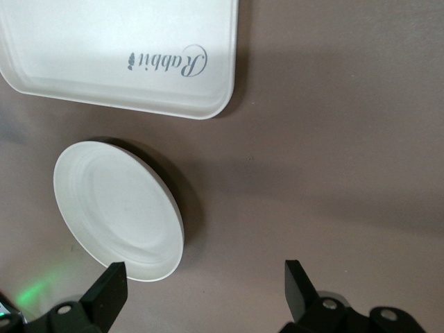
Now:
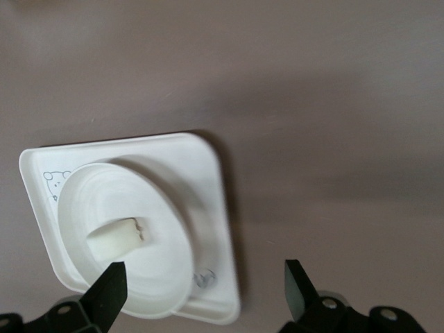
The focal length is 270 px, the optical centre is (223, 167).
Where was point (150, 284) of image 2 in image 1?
[119, 81]
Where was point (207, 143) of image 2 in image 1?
out of view
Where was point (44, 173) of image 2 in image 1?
out of view
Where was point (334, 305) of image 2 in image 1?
on the gripper
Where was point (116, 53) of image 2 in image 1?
out of view
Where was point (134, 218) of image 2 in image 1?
out of view
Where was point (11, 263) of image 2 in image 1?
out of view
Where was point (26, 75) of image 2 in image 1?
out of view
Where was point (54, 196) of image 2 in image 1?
out of view
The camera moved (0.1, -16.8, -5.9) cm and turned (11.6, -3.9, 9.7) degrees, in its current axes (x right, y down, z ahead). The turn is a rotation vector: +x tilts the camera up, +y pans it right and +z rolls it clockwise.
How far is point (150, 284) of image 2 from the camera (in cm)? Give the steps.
Match in image 1: (119, 81)
Lens distortion: small
Without the rotation = (119, 81) rotated by (-11.6, 3.9, -9.7) degrees = (135, 155)
Disparity in y = 155 - 284 = -129 px
Pixels from centre = 155 - 167 = -12 px
Depth = (focal length * move down - pixels from centre * move ahead) / disparity = (270 * (-16.8) - (-12) * (-5.9)) / (-129) = (-4536 - 70.8) / (-129) = -4606.8 / (-129) = 35.7 cm
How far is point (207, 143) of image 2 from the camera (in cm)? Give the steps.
Match in image 1: out of view, so can't triangulate
Depth by eye ≈ 26.2 cm
